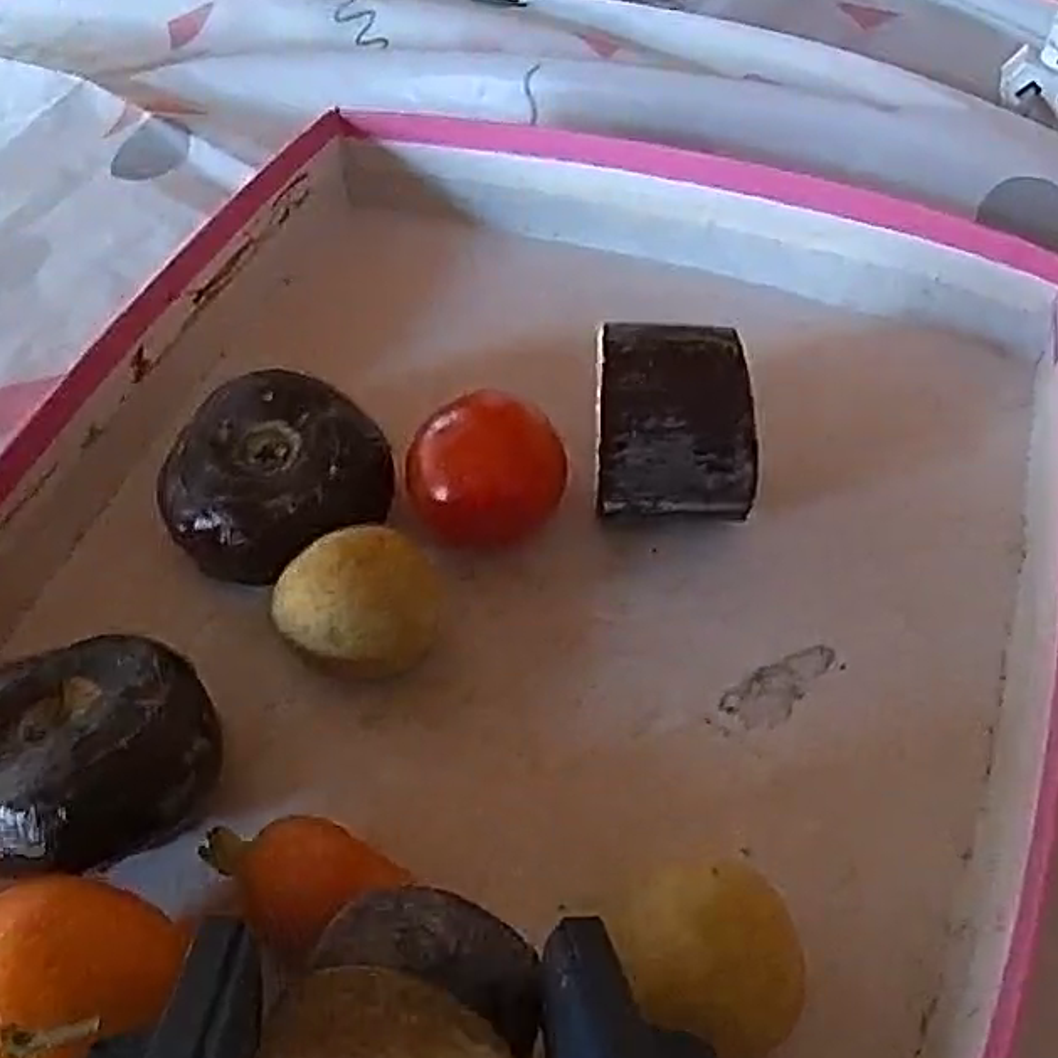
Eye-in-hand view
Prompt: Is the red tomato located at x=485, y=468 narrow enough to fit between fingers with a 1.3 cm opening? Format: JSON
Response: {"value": false}

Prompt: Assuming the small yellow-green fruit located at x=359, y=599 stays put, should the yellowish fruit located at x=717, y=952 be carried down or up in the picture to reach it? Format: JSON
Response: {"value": "up"}

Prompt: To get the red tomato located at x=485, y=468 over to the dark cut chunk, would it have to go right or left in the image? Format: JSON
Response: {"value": "right"}

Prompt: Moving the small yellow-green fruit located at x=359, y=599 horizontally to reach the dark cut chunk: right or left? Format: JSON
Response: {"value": "right"}

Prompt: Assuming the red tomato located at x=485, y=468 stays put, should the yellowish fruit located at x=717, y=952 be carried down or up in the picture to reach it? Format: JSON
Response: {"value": "up"}

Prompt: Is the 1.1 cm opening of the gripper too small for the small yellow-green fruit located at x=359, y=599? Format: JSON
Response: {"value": true}

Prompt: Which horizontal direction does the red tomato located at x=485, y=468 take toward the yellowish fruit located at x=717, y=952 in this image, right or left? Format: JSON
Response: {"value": "right"}

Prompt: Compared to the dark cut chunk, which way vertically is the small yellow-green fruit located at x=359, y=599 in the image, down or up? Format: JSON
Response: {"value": "down"}

